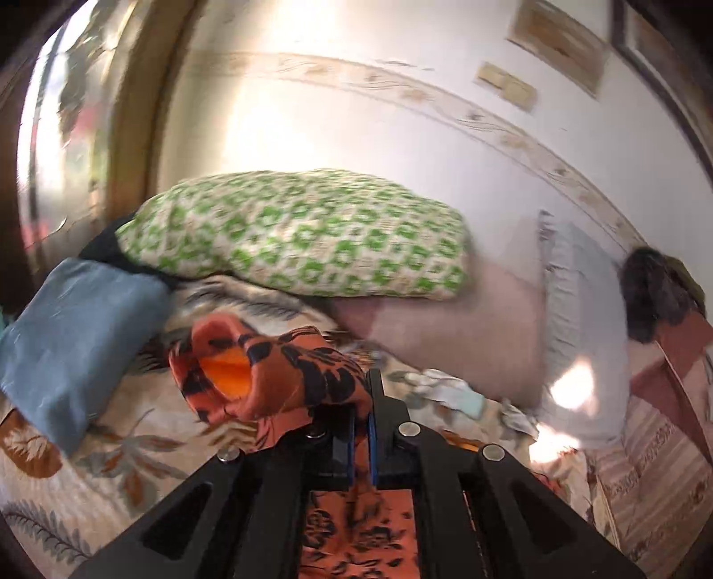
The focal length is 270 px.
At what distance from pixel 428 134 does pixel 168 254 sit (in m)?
0.694

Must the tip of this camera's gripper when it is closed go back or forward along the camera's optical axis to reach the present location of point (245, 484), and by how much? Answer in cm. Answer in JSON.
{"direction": "back", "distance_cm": 7.3}

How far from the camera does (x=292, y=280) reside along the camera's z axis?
45.3cm

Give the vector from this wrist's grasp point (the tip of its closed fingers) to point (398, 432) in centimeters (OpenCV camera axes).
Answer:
(1.3, 0.4, -5.4)

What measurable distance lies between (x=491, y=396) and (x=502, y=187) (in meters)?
0.563

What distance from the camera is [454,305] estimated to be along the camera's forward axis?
542mm

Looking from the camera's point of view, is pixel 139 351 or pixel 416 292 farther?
pixel 416 292

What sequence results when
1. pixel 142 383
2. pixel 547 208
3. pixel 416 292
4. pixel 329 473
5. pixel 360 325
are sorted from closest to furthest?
pixel 329 473 → pixel 142 383 → pixel 416 292 → pixel 360 325 → pixel 547 208

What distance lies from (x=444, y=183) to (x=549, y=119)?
16.23 inches

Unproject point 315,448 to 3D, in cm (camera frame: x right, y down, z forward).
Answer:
(-1.2, 4.1, 7.1)

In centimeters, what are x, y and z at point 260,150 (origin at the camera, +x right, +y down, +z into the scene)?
(-31.4, -51.1, 75.2)

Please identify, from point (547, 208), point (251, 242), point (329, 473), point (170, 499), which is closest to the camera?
point (170, 499)

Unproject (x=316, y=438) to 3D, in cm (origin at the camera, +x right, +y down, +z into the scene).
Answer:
(-1.2, 3.9, 7.4)

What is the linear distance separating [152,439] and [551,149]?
1081mm

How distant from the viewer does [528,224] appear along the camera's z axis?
67.1cm

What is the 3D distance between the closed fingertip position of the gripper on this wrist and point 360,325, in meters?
0.430

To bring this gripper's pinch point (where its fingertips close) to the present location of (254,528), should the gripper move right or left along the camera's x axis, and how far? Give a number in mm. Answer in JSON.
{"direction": "left", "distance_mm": 21}

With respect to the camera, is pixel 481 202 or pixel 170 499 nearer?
pixel 170 499

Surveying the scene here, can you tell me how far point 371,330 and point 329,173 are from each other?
40.3cm

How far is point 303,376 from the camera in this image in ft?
0.245

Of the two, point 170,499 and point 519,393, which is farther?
point 519,393

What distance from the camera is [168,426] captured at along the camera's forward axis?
0.272m

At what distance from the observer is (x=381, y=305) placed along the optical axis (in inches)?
21.52

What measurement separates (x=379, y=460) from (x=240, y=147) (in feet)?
3.237

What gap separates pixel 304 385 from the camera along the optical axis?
74 millimetres

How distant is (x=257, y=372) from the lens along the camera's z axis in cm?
6.3

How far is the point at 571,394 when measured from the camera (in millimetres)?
427
